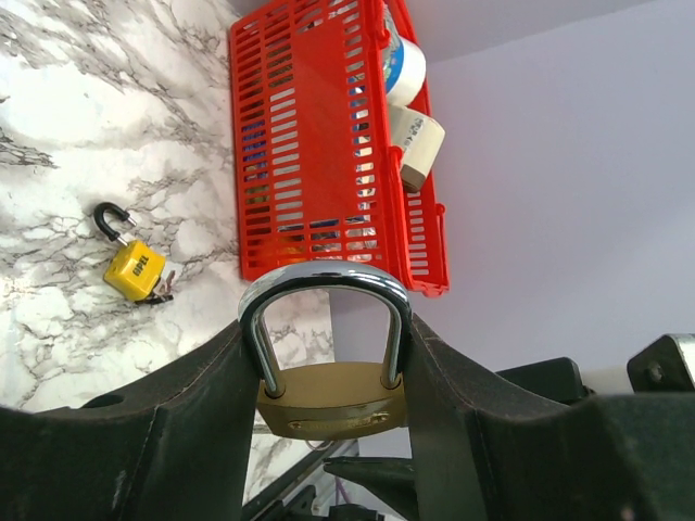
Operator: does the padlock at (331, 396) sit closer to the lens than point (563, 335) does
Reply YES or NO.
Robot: YES
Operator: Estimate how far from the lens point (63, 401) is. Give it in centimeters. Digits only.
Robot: 33.6
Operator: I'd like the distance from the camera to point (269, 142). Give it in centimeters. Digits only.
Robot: 56.5
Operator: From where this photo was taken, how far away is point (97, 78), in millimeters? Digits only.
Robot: 401
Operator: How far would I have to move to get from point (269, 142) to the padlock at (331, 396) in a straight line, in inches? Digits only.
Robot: 18.7
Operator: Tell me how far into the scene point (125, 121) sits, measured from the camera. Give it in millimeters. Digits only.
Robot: 427
